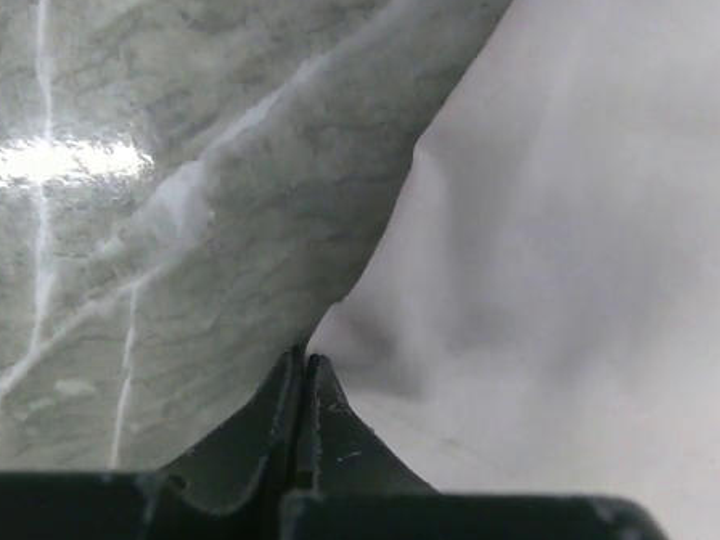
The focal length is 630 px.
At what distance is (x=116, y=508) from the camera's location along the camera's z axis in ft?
0.105

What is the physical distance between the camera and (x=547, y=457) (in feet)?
0.548

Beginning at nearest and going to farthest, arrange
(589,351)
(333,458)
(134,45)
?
1. (333,458)
2. (134,45)
3. (589,351)

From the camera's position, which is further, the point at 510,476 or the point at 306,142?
the point at 510,476

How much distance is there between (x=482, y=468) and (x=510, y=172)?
0.262ft

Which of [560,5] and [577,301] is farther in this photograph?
[577,301]

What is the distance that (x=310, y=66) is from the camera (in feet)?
0.398

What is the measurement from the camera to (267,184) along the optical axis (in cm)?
13.1

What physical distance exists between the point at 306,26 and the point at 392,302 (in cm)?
6.3

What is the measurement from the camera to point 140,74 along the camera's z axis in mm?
117

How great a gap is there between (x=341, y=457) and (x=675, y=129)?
0.337 feet

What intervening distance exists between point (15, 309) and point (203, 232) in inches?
1.81

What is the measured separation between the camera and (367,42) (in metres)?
0.121

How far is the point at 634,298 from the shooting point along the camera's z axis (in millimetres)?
150

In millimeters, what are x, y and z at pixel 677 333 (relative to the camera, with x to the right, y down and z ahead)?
(77, 15, 154)

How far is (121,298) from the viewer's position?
13.8 centimetres

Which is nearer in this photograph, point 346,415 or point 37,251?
point 346,415

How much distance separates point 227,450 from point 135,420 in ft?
0.262

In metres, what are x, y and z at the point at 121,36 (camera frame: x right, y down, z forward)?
(-0.043, -0.042, 0.113)

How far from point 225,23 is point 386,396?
3.64 inches

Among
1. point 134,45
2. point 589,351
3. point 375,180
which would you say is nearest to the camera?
point 134,45

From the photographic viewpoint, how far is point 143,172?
0.413 feet

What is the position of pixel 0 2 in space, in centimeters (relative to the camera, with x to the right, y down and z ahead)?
(-6.2, -4.6, 10.7)
